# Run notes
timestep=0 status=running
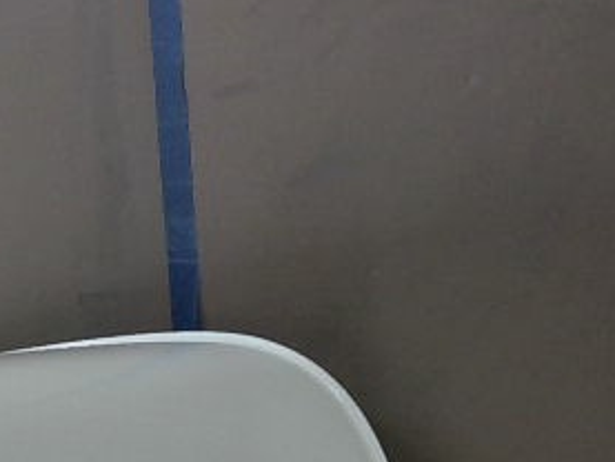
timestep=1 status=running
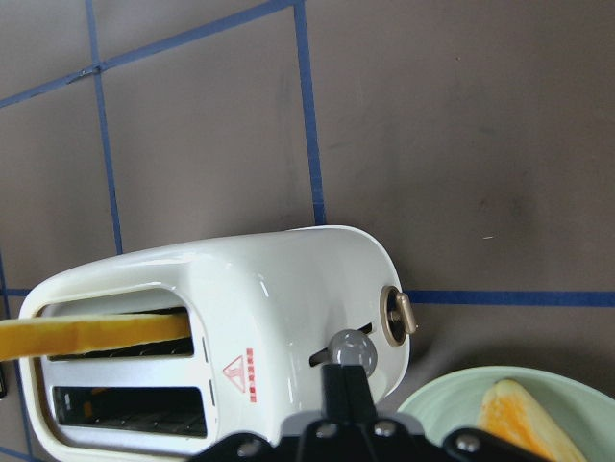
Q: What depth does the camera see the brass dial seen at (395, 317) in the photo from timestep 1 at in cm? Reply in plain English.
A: The brass dial seen at (395, 317) in the photo from timestep 1 lies at roughly 29.1 cm from the camera.
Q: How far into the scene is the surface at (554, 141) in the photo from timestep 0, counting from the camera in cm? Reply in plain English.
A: The distance between the camera and the surface at (554, 141) in the photo from timestep 0 comes out to 23.4 cm.
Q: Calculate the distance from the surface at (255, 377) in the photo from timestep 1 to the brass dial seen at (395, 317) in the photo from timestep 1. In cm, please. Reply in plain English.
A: distance from the surface at (255, 377) in the photo from timestep 1 to the brass dial seen at (395, 317) in the photo from timestep 1 is roughly 12.0 cm
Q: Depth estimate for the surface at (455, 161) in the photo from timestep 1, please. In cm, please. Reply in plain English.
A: The photo places the surface at (455, 161) in the photo from timestep 1 at a depth of 31.0 cm.
